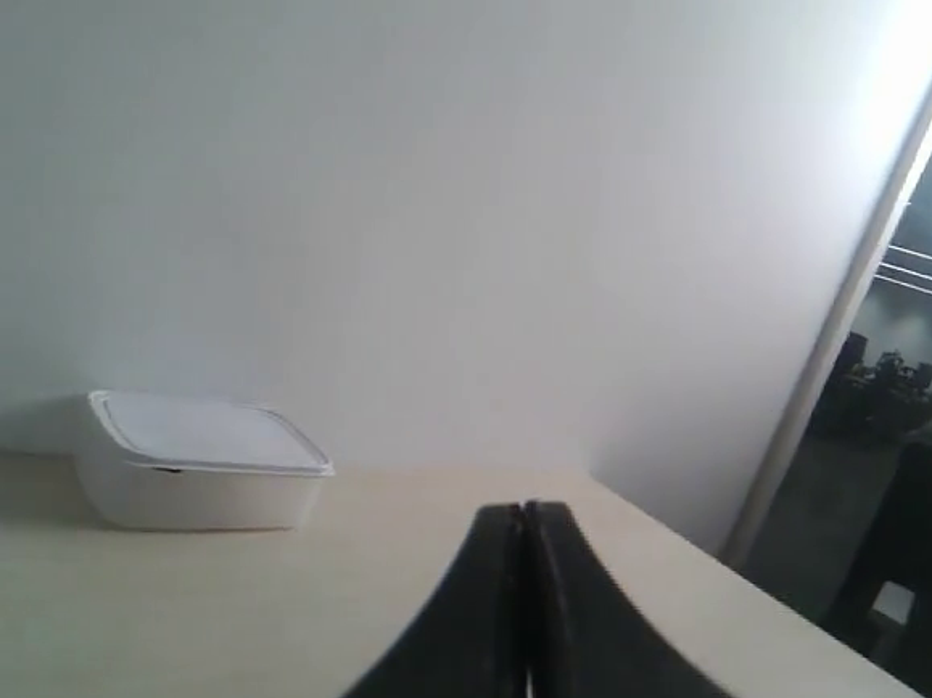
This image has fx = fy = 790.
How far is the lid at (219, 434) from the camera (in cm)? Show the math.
Real size ≈ 17.8 cm
Opposite edges: (104, 426), (311, 442)
Size in the image = √((311 - 104)² + (442 - 426)²) = 208 px
Distance = focal length · real size / size in the image = 790 · 17.8 / 208 = 67.6 cm
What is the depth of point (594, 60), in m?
0.854
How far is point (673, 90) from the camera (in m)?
0.948
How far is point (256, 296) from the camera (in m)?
0.719
